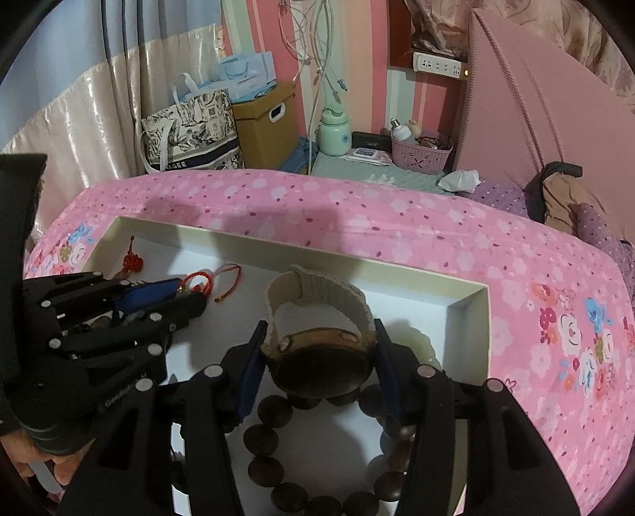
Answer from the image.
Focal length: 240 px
Depth of the surface at (x=325, y=320) from the viewer, in mm? Return JSON.
=> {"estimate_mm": 152}
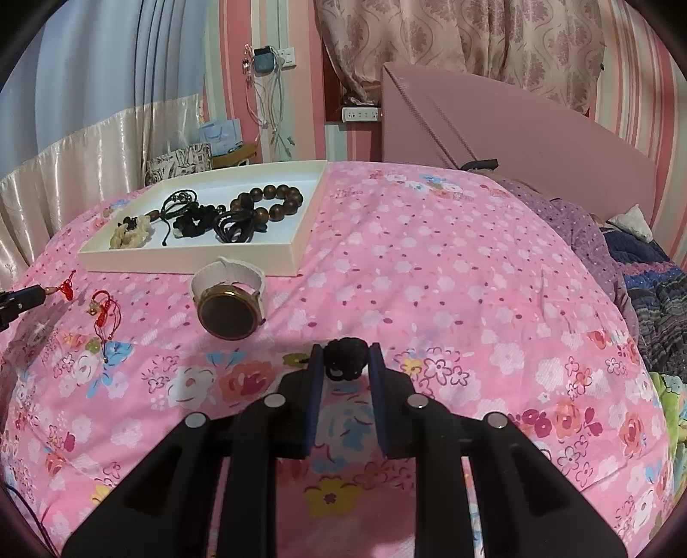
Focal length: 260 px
Depth of the surface at (x=280, y=221) from the viewer, in mm? Return JSON.
=> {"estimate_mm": 295}
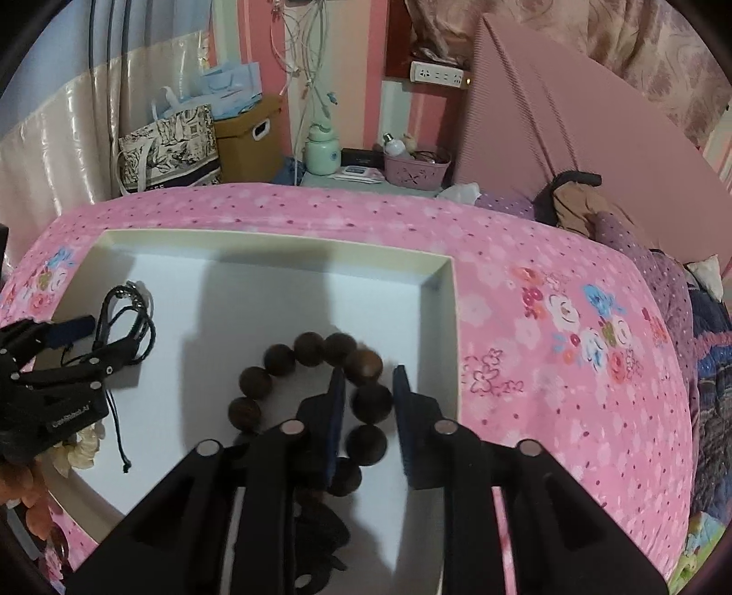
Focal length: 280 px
Depth of the surface at (x=338, y=117) from the viewer, in mm? Return JSON.
=> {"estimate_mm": 735}
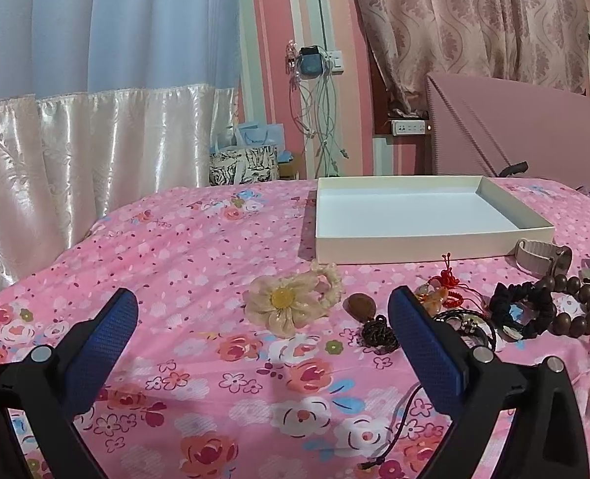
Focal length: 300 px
Depth of the surface at (x=376, y=128) from the viewer, in mm? Return JSON.
=> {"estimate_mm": 1169}
